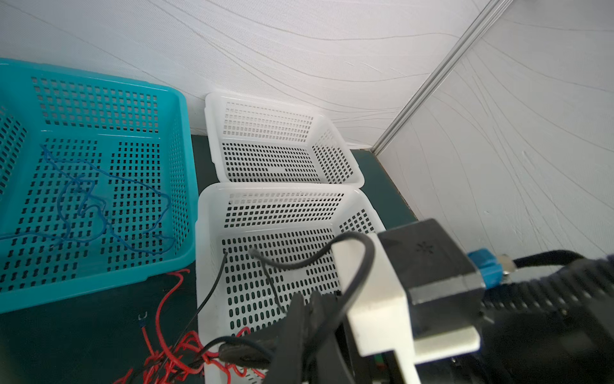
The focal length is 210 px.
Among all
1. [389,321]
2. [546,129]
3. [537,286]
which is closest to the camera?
[389,321]

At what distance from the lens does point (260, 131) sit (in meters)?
0.589

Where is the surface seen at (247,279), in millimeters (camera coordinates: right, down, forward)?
(-97, 153, 374)

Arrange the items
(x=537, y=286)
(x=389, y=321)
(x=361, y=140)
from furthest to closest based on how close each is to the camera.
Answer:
(x=361, y=140), (x=537, y=286), (x=389, y=321)

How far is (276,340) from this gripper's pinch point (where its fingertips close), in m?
0.053

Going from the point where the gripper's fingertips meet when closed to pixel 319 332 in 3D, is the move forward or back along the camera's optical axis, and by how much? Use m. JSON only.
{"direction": "back", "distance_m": 0.024}

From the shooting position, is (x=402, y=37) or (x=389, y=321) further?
(x=402, y=37)

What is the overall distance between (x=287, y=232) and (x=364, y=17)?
1.551 feet

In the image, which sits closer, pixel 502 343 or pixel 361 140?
pixel 502 343

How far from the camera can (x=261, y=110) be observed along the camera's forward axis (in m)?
0.554

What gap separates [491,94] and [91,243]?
92.8 centimetres

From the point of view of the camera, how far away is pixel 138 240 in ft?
1.136

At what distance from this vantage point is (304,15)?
1.420 ft

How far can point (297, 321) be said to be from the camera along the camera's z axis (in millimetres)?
75

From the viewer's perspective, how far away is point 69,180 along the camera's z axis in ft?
1.164

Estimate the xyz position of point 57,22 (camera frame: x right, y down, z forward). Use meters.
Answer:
(-0.372, -0.230, 0.325)

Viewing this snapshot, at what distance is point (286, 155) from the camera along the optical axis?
0.619 meters

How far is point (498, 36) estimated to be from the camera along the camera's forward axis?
22.63 inches

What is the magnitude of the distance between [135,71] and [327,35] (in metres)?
0.395

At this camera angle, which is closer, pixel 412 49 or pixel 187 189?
pixel 187 189

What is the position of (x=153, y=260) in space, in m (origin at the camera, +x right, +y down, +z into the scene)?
(-0.237, 0.111, 0.341)

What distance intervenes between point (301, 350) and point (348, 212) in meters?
0.447

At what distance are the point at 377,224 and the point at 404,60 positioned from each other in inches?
17.78

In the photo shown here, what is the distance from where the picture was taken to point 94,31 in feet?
1.135

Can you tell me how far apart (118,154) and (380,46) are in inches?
24.82

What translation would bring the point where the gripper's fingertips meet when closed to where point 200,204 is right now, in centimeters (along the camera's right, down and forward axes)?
(-14.7, -2.4, 21.5)

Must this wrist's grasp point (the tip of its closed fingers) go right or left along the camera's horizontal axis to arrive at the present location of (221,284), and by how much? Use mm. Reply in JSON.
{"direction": "left", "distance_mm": 134}
